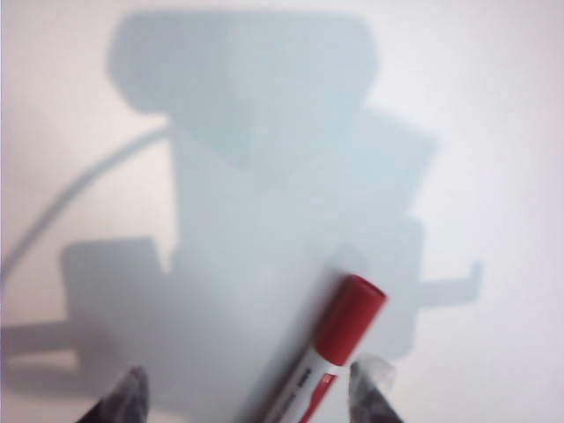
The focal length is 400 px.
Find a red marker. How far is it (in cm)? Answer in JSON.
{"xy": [359, 301], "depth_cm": 15.5}
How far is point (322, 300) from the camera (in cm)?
16.4
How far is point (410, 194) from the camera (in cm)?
15.8
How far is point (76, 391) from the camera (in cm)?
15.2
